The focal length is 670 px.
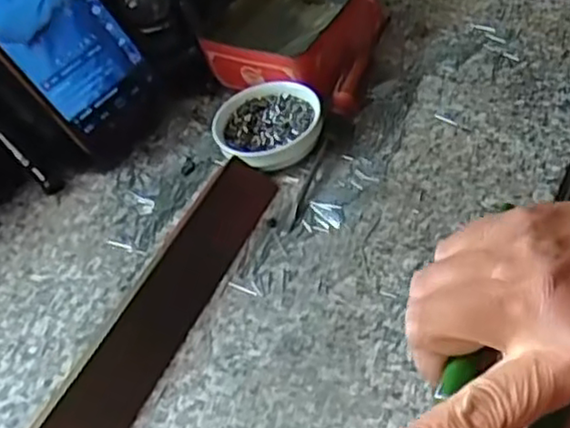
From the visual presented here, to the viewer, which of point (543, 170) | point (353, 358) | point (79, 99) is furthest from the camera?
point (79, 99)

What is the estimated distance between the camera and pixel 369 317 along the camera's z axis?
380mm

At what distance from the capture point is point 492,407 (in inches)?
8.42

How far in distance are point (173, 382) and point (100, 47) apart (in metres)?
0.241

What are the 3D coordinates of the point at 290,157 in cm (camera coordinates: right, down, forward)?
(0.6, -3.9, 46.0)

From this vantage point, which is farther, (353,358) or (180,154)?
(180,154)

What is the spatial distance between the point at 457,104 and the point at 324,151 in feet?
0.337

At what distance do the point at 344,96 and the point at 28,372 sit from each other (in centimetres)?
24.8

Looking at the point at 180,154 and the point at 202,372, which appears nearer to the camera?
the point at 202,372

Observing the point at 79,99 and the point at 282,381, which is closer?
the point at 282,381

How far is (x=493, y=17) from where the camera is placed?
1.737ft

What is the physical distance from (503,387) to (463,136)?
26.4 centimetres

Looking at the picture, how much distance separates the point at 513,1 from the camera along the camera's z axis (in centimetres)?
53.4

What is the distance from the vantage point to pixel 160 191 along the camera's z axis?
490mm

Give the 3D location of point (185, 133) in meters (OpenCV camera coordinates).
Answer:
(-0.070, -0.061, 0.527)

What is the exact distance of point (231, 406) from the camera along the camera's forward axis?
0.370m

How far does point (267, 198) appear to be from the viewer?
18.10 inches

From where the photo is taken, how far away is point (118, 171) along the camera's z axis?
0.519 m

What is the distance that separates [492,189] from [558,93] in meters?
0.104

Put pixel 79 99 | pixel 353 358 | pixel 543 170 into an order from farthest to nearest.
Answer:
pixel 79 99 → pixel 543 170 → pixel 353 358

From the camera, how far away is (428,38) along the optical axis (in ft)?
1.735

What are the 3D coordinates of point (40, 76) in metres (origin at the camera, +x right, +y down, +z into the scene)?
(-0.153, -0.092, 0.479)

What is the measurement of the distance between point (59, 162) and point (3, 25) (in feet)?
0.346
